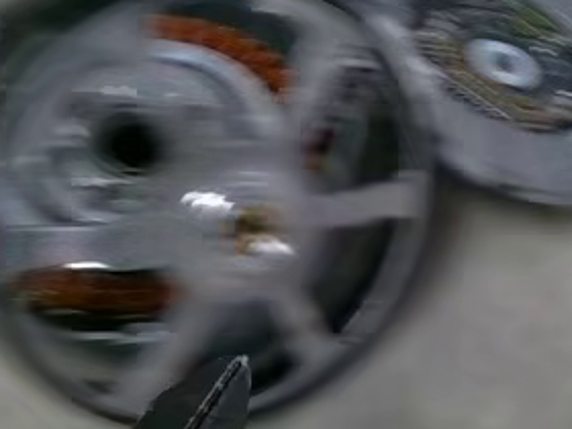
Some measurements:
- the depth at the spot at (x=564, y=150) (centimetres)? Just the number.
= 18.4
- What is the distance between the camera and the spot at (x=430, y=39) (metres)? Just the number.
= 0.192
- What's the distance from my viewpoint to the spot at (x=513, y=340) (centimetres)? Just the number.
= 16.3
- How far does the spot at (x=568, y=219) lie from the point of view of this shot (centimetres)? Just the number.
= 18.0
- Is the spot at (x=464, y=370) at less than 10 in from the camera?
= yes
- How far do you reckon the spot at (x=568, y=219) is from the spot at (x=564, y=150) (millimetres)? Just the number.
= 17
